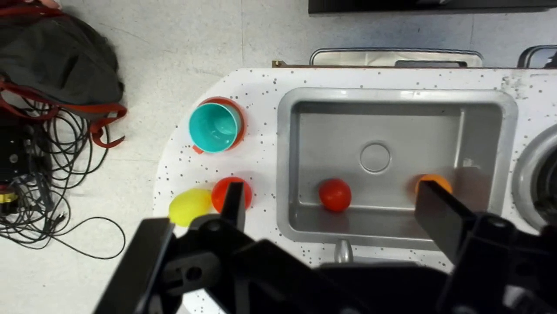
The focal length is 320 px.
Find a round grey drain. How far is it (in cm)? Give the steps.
Location: (374, 156)
Opposite edges: (360, 158), (390, 158)
Span in the image = 390 − 360 = 30 px
True span ≈ 3.9 cm
Distance = focal length × true span / span in the image = 320 × 3.9 / 30 = 41.6 cm
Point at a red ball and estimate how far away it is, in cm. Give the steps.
Location: (335, 194)
Opposite edges: (319, 195), (351, 195)
Span in the image = 351 − 319 = 32 px
True span ≈ 4.1 cm
Distance = focal length × true span / span in the image = 320 × 4.1 / 32 = 41.0 cm
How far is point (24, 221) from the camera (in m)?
1.102
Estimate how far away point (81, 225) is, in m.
1.091
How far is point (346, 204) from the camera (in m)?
0.422
